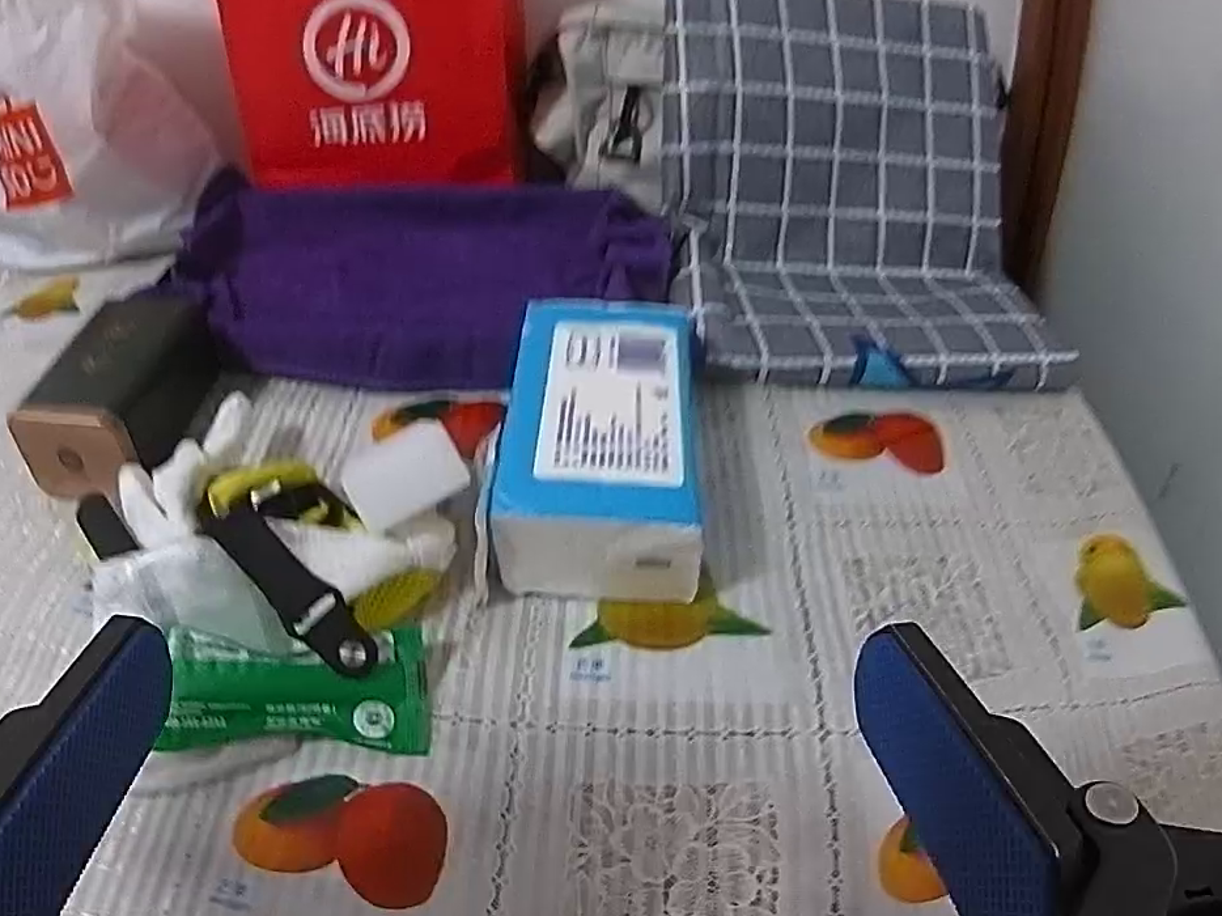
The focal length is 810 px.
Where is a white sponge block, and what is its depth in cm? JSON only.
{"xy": [402, 479], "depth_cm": 34.5}
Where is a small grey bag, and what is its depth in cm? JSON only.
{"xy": [609, 105], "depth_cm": 59.8}
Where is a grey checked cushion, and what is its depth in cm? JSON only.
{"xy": [841, 170], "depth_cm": 53.5}
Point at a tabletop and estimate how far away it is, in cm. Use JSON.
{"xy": [760, 762], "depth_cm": 28.5}
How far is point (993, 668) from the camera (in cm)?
30.4
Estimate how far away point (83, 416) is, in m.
0.381
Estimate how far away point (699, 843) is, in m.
0.261
